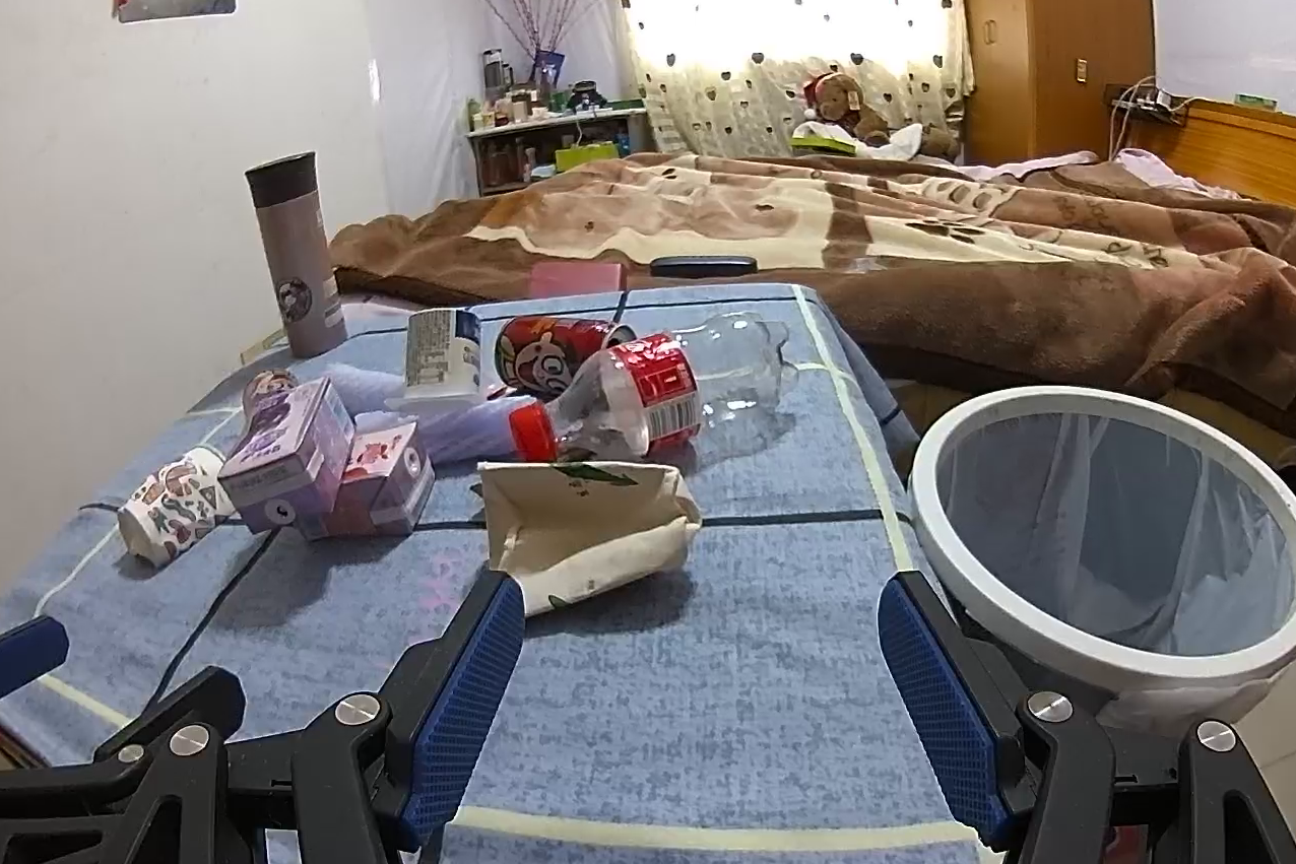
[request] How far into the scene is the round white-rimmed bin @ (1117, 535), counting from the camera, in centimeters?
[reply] Somewhere near 35.3 centimeters.
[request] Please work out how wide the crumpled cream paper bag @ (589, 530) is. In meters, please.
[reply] About 0.052 meters, judging by the image.
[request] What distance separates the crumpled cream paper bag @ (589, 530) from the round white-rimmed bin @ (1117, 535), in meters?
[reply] That's roughly 0.349 meters.
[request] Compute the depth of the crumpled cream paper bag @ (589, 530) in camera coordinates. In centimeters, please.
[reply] Its depth is about 24.6 centimeters.
